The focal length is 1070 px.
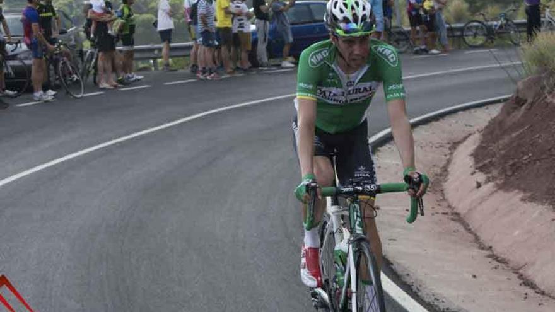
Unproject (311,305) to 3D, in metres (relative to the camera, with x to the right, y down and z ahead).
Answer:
(0.24, 1.08, 7.77)

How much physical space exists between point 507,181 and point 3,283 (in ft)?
22.3

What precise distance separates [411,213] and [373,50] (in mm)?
1106

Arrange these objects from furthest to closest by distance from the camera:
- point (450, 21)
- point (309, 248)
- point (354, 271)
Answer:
point (450, 21)
point (309, 248)
point (354, 271)

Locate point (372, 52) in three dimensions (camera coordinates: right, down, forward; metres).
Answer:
(0.57, -0.63, 6.48)

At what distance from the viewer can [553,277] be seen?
321 inches

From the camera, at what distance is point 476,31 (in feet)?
102

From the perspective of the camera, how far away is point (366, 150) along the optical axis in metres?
6.76

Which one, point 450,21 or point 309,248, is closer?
point 309,248

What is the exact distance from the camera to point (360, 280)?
5.86m

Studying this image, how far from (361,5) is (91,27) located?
16448mm

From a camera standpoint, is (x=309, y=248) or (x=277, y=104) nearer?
(x=309, y=248)

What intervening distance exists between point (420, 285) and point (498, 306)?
0.72 metres

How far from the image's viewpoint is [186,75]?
24.0 m

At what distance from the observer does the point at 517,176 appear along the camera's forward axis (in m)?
10.8

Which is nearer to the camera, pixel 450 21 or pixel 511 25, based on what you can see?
pixel 511 25

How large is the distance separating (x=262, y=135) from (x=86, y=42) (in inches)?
803

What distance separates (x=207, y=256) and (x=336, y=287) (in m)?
2.87

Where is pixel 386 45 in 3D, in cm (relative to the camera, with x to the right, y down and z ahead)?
(67, -67, 655)

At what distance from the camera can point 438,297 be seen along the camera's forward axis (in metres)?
7.92

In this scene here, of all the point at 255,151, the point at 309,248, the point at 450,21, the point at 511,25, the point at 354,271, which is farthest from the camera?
the point at 450,21

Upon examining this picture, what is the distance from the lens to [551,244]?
864cm

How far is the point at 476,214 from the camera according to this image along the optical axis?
10.9 metres
